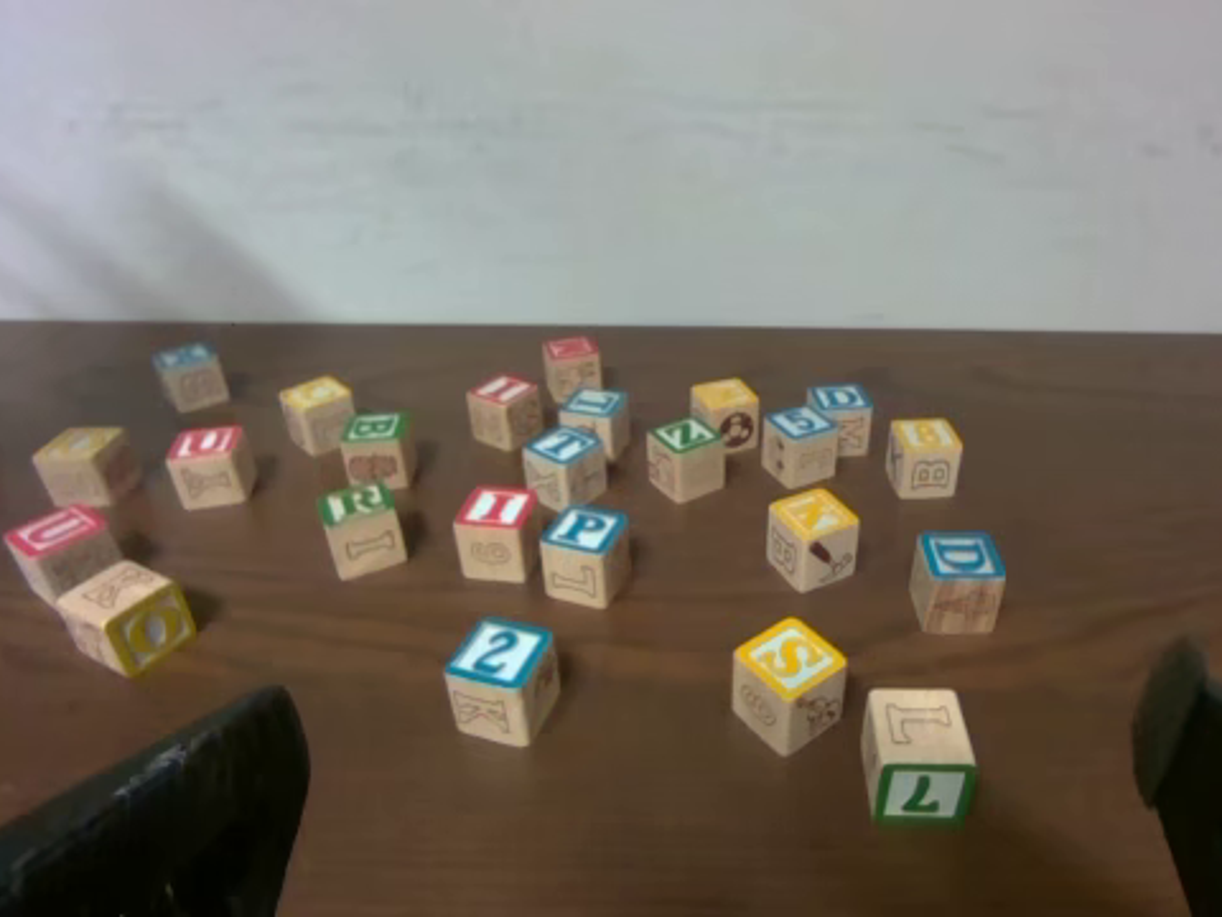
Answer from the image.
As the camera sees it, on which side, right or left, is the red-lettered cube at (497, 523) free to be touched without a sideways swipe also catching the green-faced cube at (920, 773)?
left
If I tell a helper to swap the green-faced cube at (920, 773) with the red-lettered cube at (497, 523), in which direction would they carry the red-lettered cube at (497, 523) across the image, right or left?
right
